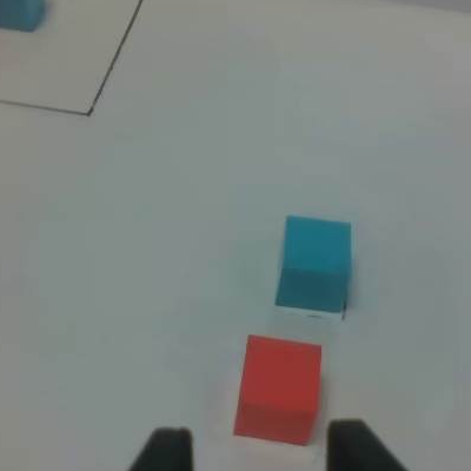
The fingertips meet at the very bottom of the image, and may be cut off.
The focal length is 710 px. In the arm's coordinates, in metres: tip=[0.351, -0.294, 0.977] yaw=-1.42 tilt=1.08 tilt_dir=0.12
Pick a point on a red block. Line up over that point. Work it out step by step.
Red block: pixel (278, 406)
Going straight down, the gripper lands: below the image
Error right in the image ≈ 0.032 m
Error up in the image ≈ 0.118 m
Image right, in the arm's axes = (cos(yaw), sin(yaw)) = (cos(-1.42), sin(-1.42)) = (0.150, -0.989)
Image up, in the arm's axes = (-sin(yaw), cos(yaw)) = (0.989, 0.150)
Move = error right × image right + error up × image up = 0.032 × (0.150, -0.989) + 0.118 × (0.989, 0.150) = (0.122, -0.014) m
Target = tip + move = (0.351, -0.294) + (0.122, -0.014) = (0.473, -0.308) m
Distance to move = √(0.122² + (-0.014)²) = 0.123 m
Lined up before moving (within 0.02 m)? 0.123 ≥ 0.02, so no
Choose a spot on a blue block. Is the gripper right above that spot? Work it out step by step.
Blue block: pixel (317, 259)
Going straight down, the gripper lands: below the image
Error right in the image ≈ 0.059 m
Error up in the image ≈ 0.214 m
Image right, in the arm's axes = (cos(yaw), sin(yaw)) = (cos(-1.42), sin(-1.42)) = (0.150, -0.989)
Image up, in the arm's axes = (-sin(yaw), cos(yaw)) = (0.989, 0.150)
Move = error right × image right + error up × image up = 0.059 × (0.150, -0.989) + 0.214 × (0.989, 0.150) = (0.220, -0.026) m
Target = tip + move = (0.351, -0.294) + (0.220, -0.026) = (0.571, -0.320) m
Distance to move = √(0.220² + (-0.026)²) = 0.222 m
Lined up (within 0.02 m)? 0.222 ≥ 0.02, so no
